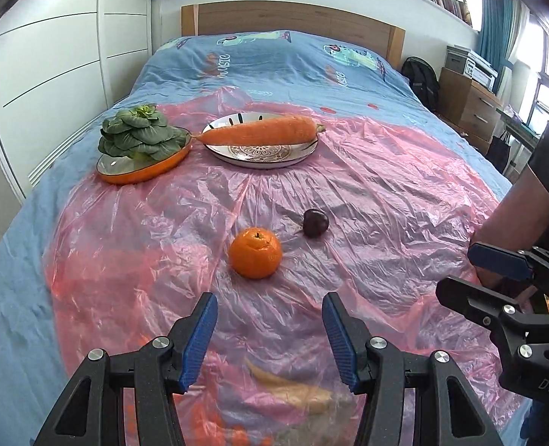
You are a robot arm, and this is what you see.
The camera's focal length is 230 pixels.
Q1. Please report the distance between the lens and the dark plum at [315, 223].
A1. approximately 23.0 cm

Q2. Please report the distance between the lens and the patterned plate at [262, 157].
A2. approximately 32.1 cm

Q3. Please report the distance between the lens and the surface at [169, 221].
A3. approximately 22.1 cm

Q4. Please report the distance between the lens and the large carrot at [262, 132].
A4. approximately 33.0 cm

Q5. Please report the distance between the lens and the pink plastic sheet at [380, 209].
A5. approximately 25.9 cm

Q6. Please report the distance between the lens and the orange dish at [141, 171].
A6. approximately 27.5 cm

